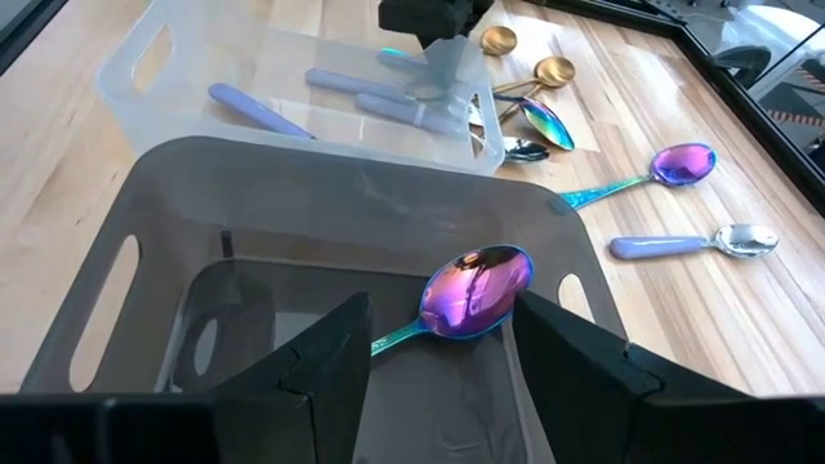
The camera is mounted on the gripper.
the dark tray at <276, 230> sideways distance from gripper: left 3.1 inches
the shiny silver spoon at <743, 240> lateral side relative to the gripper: right
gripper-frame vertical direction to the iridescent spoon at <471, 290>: down
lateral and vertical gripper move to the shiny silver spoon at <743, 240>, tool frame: right 10.6 inches, down 2.8 inches
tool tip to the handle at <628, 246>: 10.1 inches
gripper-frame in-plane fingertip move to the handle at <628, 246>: right 6.1 inches, down 2.5 inches
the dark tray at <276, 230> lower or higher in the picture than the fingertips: higher
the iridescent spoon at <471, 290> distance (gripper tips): 3.9 inches
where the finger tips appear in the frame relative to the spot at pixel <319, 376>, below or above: above
